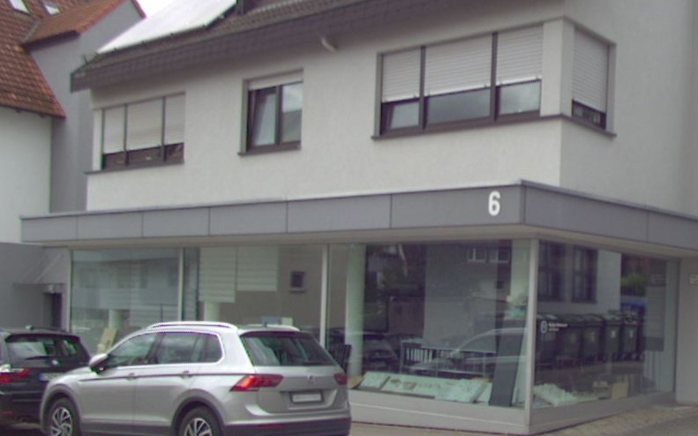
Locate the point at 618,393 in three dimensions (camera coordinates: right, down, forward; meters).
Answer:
(4.46, 2.79, 13.96)

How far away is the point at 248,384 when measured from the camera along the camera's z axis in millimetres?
9353

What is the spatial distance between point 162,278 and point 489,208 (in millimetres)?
9370

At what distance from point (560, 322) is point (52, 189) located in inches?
780

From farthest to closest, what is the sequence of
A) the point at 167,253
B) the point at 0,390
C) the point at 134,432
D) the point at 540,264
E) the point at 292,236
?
the point at 167,253 → the point at 292,236 → the point at 0,390 → the point at 540,264 → the point at 134,432

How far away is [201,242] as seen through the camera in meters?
17.3

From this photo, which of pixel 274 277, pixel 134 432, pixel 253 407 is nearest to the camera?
pixel 253 407

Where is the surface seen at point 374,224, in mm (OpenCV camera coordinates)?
(406, 98, 12965)

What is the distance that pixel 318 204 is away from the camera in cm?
1382

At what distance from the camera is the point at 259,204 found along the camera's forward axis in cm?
1479

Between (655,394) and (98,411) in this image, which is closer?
(98,411)

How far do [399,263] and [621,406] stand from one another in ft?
35.3

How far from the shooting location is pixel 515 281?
12810 millimetres

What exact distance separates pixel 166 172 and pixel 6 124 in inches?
404

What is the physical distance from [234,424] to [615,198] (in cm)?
690

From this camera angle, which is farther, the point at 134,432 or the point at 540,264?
the point at 540,264

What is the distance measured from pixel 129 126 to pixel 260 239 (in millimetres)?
6014

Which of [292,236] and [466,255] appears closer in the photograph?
[466,255]

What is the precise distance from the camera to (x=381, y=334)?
61.1ft

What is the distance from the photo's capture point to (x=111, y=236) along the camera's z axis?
1777 centimetres

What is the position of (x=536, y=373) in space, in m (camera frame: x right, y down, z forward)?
(2.64, 2.11, 11.96)

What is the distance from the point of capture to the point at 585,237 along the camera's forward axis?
1282cm

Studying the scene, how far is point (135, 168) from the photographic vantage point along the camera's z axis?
1984 centimetres
